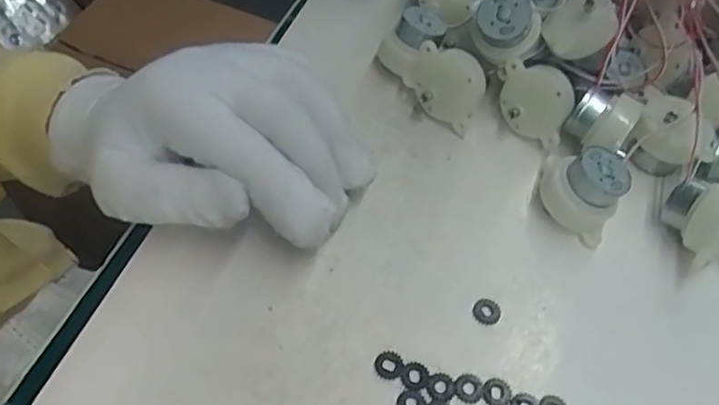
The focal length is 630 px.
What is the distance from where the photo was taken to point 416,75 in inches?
11.84

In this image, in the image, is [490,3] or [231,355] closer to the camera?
[231,355]

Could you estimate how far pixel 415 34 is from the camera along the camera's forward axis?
29.8cm

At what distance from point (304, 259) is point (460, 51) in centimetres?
11.8

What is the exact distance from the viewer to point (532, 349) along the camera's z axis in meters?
0.24

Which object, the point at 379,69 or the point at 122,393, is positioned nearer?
the point at 122,393

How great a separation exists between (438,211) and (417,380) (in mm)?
78

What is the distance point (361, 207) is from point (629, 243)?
0.383 ft

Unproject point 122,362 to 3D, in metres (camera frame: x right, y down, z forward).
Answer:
(-0.083, 0.056, 0.222)

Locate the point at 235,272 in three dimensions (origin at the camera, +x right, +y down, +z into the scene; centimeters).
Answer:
(-4.8, 2.7, 24.7)

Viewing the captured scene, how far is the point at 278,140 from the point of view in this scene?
0.790ft

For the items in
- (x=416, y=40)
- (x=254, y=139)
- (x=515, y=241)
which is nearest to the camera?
(x=254, y=139)

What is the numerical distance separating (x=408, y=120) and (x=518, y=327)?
0.12 metres

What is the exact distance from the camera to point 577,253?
26.4 centimetres

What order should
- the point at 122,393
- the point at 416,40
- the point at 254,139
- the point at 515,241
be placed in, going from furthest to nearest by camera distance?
the point at 416,40
the point at 515,241
the point at 254,139
the point at 122,393

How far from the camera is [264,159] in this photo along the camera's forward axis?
9.30 inches

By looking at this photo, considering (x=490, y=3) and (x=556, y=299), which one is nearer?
(x=556, y=299)

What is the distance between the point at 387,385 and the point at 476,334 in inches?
1.59

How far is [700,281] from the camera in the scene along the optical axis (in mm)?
255

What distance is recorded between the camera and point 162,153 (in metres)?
0.24

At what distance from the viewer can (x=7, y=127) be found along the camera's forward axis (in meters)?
0.31

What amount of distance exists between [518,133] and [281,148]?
121 mm

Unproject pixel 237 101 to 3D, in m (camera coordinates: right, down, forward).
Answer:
(-0.047, -0.039, 0.244)
